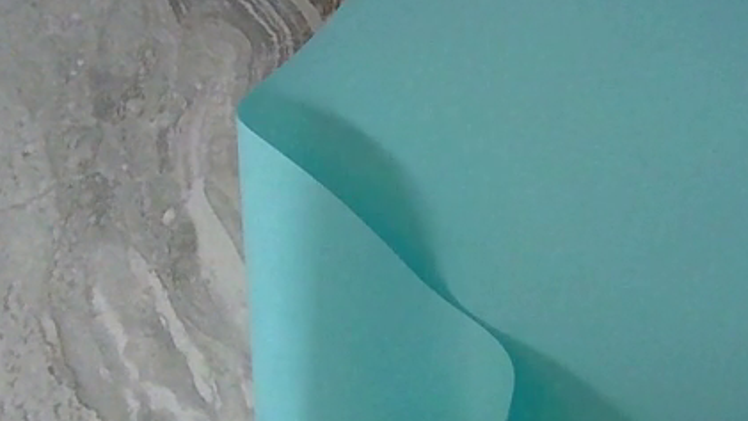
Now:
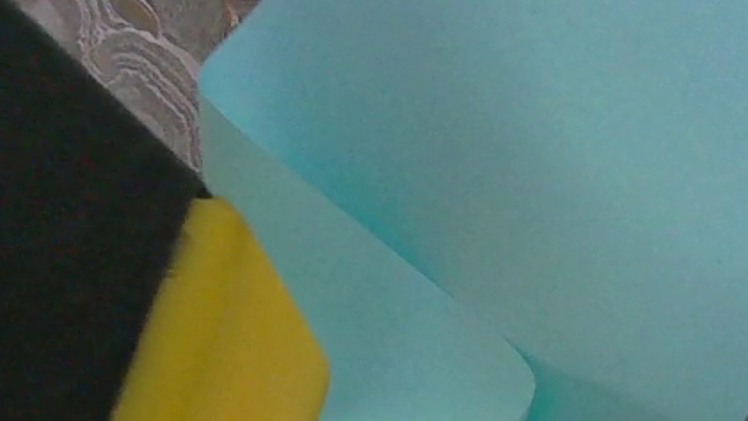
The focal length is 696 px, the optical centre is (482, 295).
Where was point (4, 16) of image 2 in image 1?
moved
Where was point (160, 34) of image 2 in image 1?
out of view
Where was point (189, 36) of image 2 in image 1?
out of view
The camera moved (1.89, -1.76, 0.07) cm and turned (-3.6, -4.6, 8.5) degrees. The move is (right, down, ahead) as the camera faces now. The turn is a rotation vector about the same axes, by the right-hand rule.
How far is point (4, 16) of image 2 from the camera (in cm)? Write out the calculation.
Same point in image 1: it moved, so can't triangulate
Depth ≈ 4.8 cm
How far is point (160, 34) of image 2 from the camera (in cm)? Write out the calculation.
Same point in image 1: out of view, so can't triangulate
Depth ≈ 12.7 cm
